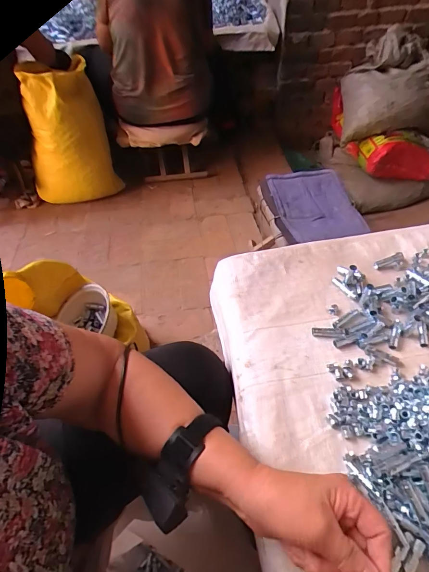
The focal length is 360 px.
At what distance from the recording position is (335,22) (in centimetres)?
173.6

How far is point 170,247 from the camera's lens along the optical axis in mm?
1341

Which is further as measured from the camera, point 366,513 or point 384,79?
point 384,79

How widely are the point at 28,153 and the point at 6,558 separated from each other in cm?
139.1

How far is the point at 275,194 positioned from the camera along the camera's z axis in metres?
1.069

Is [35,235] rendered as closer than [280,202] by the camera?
No

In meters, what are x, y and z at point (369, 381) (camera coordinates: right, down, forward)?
(0.197, 0.123, 0.454)

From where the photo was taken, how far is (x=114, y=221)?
1477mm

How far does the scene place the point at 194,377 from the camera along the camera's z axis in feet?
1.759

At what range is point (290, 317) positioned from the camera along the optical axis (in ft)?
1.699

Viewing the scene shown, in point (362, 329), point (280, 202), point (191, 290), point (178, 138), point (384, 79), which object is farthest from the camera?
point (384, 79)

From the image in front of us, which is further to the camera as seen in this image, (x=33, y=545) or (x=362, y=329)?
(x=362, y=329)

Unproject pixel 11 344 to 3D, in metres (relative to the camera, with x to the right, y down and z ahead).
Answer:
(-0.169, 0.049, 0.297)

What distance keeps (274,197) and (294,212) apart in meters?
0.080

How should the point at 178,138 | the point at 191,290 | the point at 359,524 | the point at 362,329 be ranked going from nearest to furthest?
the point at 359,524, the point at 362,329, the point at 191,290, the point at 178,138

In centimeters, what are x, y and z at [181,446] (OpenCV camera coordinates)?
(-3.3, 15.9, 35.4)

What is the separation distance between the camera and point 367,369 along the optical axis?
1.527ft

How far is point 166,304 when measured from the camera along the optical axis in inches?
46.69

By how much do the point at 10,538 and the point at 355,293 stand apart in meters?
0.498

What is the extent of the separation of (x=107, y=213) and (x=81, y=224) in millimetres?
118

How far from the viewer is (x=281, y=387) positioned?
45.2cm

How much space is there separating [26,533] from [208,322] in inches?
32.79

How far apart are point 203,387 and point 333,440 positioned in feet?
0.650
